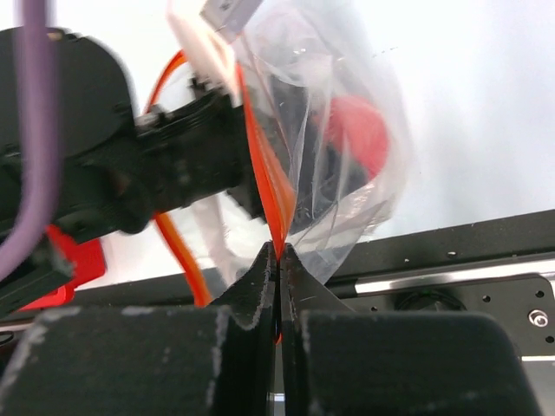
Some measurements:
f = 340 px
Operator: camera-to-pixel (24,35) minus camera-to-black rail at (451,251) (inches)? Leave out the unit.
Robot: -8.2
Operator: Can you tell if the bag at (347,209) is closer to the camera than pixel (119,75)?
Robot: no
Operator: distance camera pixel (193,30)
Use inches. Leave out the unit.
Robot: 7.1
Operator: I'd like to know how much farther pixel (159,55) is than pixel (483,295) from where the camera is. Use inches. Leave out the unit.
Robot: 4.4
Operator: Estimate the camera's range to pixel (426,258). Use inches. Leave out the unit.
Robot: 13.6
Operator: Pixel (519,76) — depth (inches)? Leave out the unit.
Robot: 11.6
